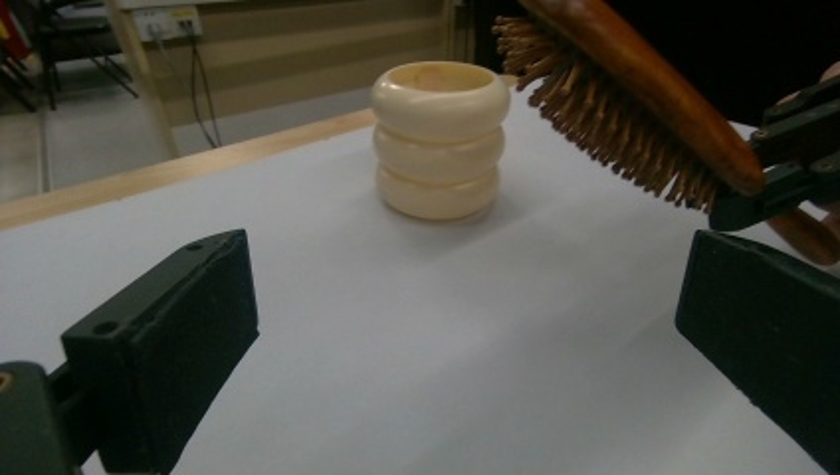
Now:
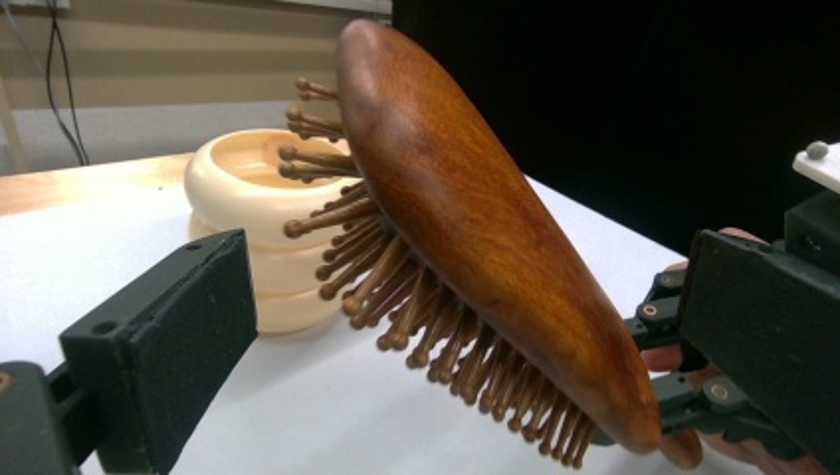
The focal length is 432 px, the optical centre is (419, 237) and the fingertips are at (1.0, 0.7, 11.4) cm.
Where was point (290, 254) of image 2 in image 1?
[455, 147]
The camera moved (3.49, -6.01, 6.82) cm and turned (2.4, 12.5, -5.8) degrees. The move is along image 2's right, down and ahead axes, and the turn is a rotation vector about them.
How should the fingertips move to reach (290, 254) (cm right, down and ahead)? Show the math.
In image 1: (455, 147)
Lens distortion: small
Without the rotation = (455, 147) rotated by (-2.4, -12.5, 5.8) degrees = (369, 165)
Parallax in y = 165 - 254 = -89 px
Pixels from centre = 165 - 237 = -72 px
Depth = (focal length · move down - pixels from centre · move ahead) / parallax = (432 · (-6.01) - (-72) · 6.82) / (-89) = (-2596.32 - (-491.04)) / (-89) = -2105.28 / (-89) = 23.7 cm
Right of the camera = (x - centre x) · depth / focal length = (290 - 419) · 23.7 / 432 = -7.1 cm
Down from the camera = (y - centre y) · depth / focal length = (254 - 237) · 23.7 / 432 = 0.9 cm
From the fingertips = (right, down, depth) - fingertips = (-7.1, 0.9, 23.7) - (1.0, 0.7, 11.4) = (-8.1, 0.2, 12.3) cm
Between the fingers? no
